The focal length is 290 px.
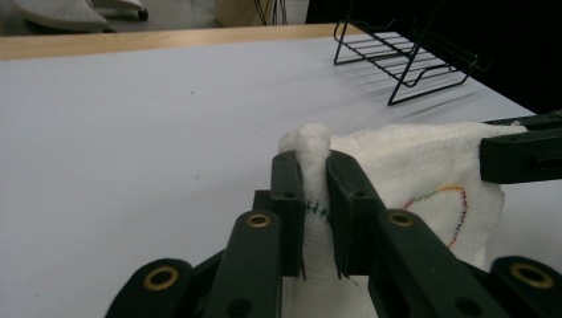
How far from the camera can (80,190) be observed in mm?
193

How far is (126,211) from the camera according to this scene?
0.189m

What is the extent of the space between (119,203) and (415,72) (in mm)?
445

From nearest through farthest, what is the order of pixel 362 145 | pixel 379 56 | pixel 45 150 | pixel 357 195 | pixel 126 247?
pixel 357 195
pixel 362 145
pixel 126 247
pixel 45 150
pixel 379 56

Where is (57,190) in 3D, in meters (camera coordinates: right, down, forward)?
(-0.149, 0.021, 0.190)

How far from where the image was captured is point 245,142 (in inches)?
10.22

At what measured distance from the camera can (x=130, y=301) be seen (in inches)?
2.03

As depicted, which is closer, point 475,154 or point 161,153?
point 475,154

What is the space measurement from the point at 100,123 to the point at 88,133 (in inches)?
0.53

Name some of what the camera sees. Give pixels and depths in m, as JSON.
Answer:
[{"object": "white cloth", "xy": [424, 172], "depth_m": 0.127}]

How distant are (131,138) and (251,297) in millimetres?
225

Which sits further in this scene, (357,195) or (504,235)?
(504,235)

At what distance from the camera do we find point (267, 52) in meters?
0.400

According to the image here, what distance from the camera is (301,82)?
14.06 inches

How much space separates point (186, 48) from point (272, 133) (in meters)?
0.179

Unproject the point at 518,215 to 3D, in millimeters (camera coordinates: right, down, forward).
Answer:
(218, 51, 262)

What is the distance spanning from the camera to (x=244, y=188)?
0.222 metres

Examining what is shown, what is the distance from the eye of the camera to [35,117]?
0.758 ft
